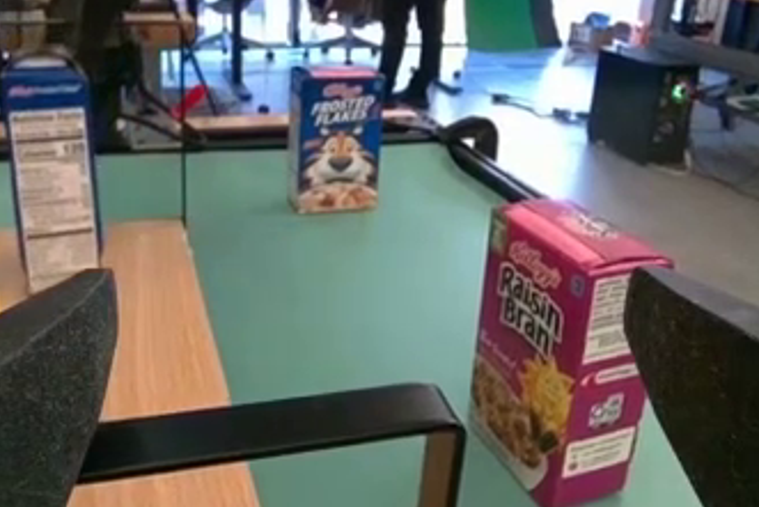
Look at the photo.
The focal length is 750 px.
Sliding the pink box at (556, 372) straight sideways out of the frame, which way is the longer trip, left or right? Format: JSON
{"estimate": "left"}
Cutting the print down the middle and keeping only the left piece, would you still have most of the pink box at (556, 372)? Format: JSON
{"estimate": "no"}
